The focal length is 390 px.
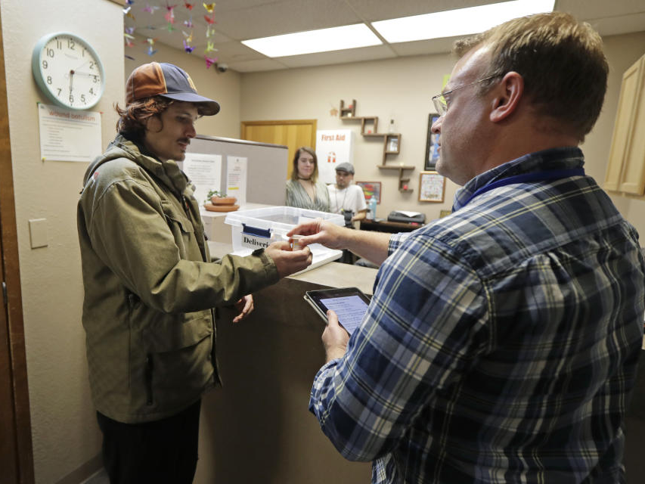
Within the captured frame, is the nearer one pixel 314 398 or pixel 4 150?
pixel 314 398

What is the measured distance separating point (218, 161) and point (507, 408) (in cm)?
233

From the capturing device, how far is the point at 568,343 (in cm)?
49

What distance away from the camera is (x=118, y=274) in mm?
966

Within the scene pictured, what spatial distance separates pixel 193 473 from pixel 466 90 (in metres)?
1.31

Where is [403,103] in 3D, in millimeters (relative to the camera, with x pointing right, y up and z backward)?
(1012, 1728, -4765)

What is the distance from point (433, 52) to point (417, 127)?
0.85m

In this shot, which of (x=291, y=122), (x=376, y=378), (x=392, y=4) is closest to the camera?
(x=376, y=378)

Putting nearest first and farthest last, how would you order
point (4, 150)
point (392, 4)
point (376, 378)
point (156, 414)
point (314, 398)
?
point (376, 378) → point (314, 398) → point (156, 414) → point (4, 150) → point (392, 4)

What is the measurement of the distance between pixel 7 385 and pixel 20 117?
3.20 feet

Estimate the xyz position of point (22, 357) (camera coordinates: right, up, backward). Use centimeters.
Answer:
(-112, -43, -149)

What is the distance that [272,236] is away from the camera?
4.18ft

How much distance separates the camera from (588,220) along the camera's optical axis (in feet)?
1.69

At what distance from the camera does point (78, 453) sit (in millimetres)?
1780

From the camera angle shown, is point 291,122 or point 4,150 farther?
point 291,122

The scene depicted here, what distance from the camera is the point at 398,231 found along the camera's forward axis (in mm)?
4488

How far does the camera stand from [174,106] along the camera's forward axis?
1103mm

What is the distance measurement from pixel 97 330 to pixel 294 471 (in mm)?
809

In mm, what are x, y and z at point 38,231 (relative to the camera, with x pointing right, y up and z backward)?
(-1093, 42, -1533)

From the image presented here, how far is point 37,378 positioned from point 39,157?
0.88m

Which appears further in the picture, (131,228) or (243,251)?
(243,251)

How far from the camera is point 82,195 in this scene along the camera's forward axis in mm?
986

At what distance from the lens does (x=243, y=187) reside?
2751 millimetres
